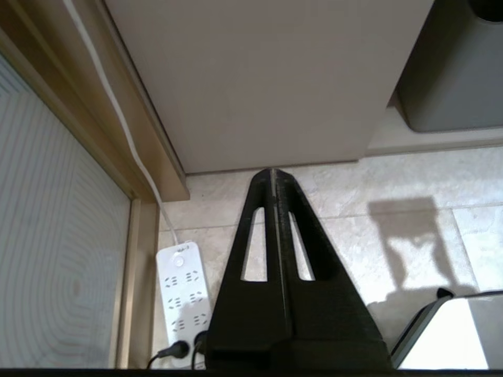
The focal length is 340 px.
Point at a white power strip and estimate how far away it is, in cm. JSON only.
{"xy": [186, 305], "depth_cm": 61.2}
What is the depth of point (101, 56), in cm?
38.6
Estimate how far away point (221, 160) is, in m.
0.702
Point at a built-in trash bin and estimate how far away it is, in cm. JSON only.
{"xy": [496, 53], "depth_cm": 52.2}
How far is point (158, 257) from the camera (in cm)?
65.4
